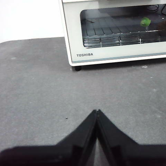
> Say whether the oven at <128, 55> is less than 0.6 meters from the pincer tips.
yep
